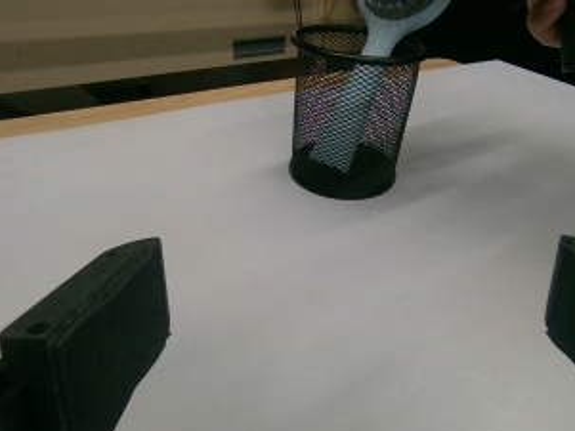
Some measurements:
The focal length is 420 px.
how long is the pen cup @ (354, 90) actually, not in the image

around 129 millimeters

What's the grasp width for the pen cup @ (354, 90)?

around 76 millimeters

Give me the range from the camera to the pen cup @ (354, 90).

around 253 millimeters

